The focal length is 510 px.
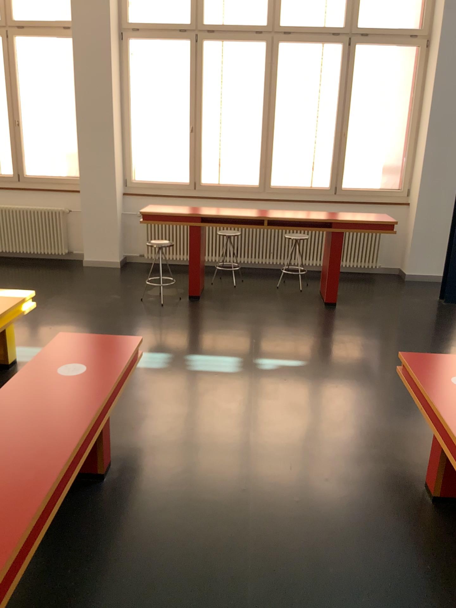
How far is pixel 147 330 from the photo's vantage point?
4.40m

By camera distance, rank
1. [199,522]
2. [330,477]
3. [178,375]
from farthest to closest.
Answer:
1. [178,375]
2. [330,477]
3. [199,522]

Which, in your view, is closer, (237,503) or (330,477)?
(237,503)

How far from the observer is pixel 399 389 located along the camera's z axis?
344cm

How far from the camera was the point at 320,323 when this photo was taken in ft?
15.2

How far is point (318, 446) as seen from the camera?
278 cm

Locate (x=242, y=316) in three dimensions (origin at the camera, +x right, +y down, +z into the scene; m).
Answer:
(0.14, 0.17, 4.80)

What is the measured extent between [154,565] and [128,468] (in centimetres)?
63

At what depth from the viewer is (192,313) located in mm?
4836

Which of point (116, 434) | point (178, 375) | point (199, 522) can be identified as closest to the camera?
point (199, 522)

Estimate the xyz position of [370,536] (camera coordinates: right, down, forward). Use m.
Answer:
(0.61, 1.02, 2.16)

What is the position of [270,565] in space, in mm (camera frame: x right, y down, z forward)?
(171, 1048, 1992)

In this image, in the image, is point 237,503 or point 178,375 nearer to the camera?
point 237,503

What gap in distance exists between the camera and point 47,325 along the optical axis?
4.49 metres

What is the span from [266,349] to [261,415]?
103 centimetres

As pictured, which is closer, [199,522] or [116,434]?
[199,522]

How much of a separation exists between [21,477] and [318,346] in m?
2.78

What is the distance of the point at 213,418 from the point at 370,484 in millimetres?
973

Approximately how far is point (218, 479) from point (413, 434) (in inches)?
46.5

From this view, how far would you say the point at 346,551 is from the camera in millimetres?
2082

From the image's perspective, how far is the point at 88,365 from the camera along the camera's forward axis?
2615 millimetres

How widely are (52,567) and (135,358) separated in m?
1.16

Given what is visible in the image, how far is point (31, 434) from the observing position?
6.54 feet
